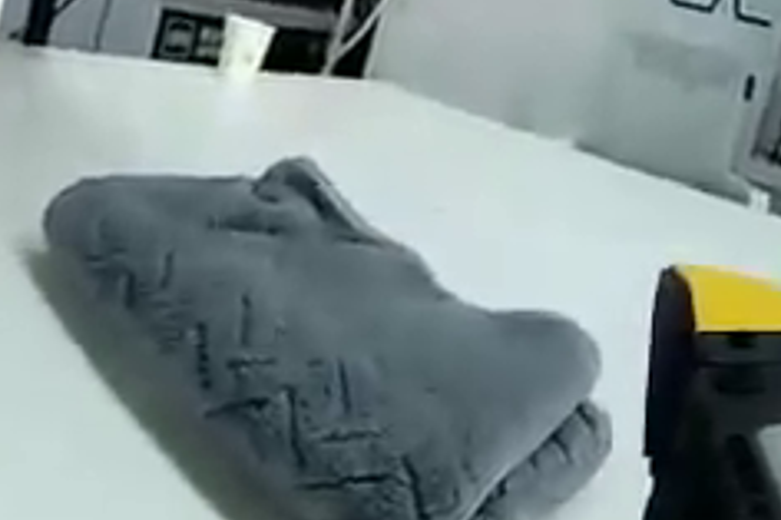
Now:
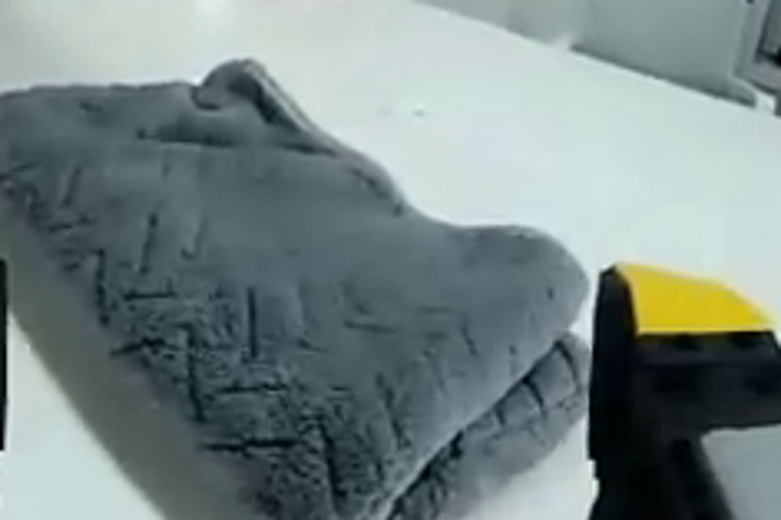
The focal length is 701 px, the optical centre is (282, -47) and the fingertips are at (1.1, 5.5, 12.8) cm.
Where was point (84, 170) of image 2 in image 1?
[176, 255]
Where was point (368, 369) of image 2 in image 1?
[442, 419]
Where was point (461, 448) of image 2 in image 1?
[505, 489]
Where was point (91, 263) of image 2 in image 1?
[191, 336]
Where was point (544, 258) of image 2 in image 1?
[567, 337]
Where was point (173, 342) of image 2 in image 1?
[276, 401]
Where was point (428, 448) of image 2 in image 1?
[489, 482]
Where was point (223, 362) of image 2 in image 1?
[321, 417]
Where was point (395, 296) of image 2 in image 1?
[452, 365]
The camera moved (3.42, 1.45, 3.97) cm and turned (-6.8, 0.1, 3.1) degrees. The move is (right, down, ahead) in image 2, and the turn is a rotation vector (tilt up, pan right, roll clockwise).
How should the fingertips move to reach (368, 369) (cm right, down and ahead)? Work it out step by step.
Same point in image 1: (442, 419)
Lens distortion: too large to triangulate
Depth by eye ≈ 15.7 cm
Right of the camera ≈ 2.2 cm
Down from the camera ≈ 10.7 cm
From the fingertips = (right, down, depth) − fingertips = (2.2, 10.7, 15.7) − (1.1, 5.5, 12.8) = (1.1, 5.2, 2.9) cm
Between the fingers? no
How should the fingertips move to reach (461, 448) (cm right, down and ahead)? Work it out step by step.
Same point in image 1: (505, 489)
Lens distortion: too large to triangulate
Depth by eye ≈ 15.9 cm
Right of the camera ≈ 5.1 cm
Down from the camera ≈ 14.2 cm
From the fingertips = (right, down, depth) − fingertips = (5.1, 14.2, 15.9) − (1.1, 5.5, 12.8) = (4.0, 8.7, 3.1) cm
Between the fingers? no
